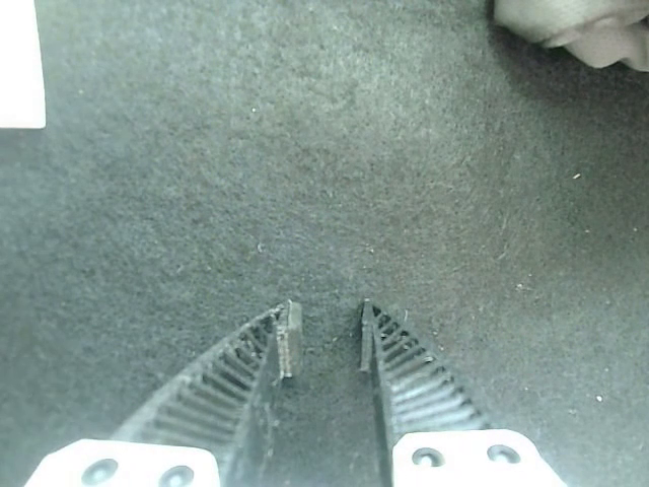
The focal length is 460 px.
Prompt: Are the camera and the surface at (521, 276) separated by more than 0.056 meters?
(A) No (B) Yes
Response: B

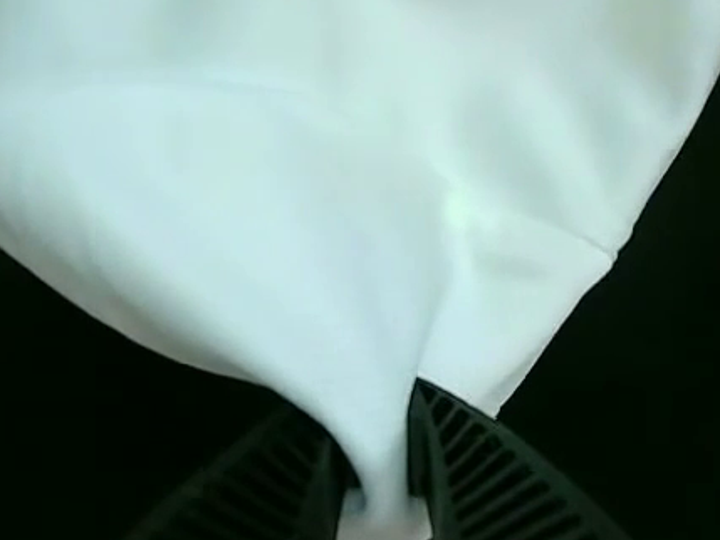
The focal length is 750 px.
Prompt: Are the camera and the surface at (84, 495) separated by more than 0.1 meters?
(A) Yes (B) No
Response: A

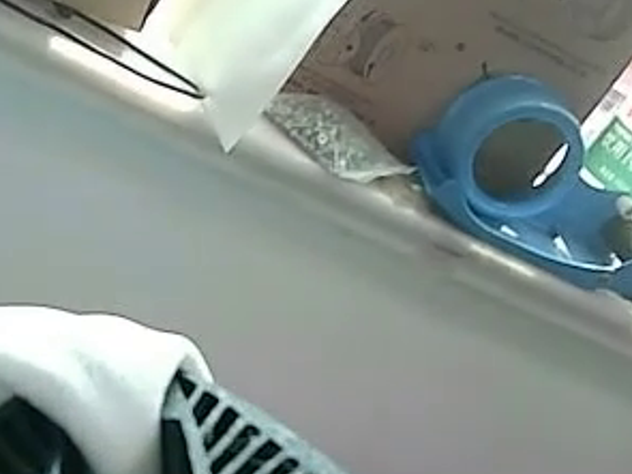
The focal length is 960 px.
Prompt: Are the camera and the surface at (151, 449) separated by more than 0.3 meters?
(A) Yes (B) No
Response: B

